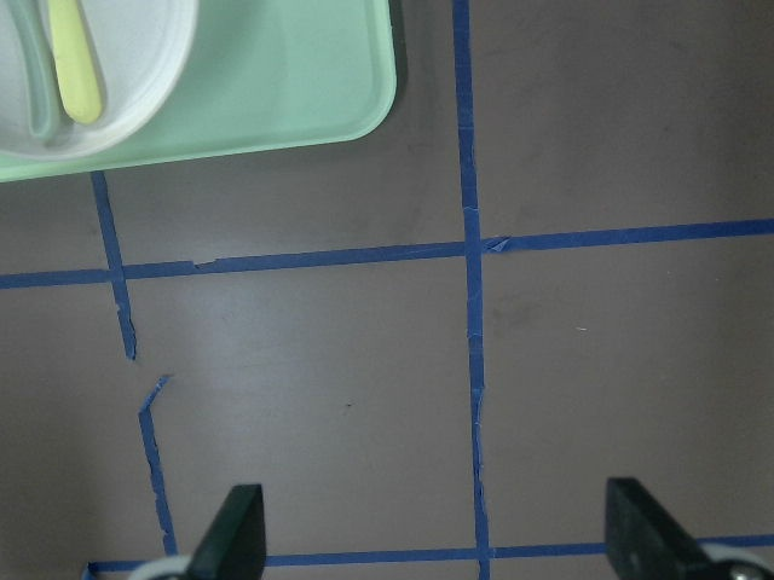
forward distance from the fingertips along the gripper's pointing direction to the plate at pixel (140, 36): 20 cm.
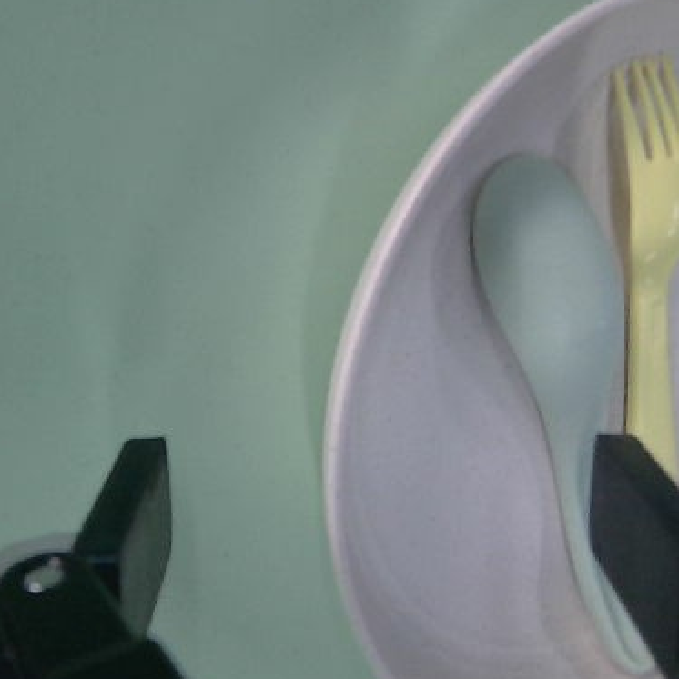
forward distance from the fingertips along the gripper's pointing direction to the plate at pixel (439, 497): 5 cm.
